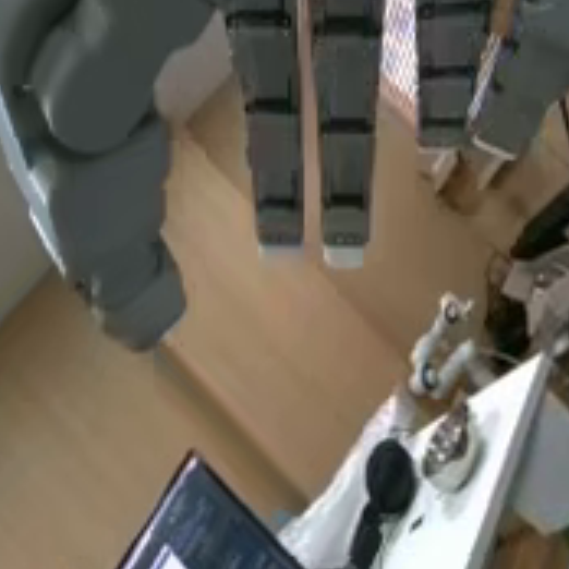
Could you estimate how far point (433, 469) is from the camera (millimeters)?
714 mm.
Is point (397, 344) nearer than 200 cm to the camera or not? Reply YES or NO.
NO.
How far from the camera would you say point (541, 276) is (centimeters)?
Estimated at 232.7 cm.
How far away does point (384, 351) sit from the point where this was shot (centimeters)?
Somewhere near 266.8 cm.
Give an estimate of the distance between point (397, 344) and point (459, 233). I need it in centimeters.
My estimate is 83.9 cm.
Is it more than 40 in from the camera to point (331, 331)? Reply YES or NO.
YES.
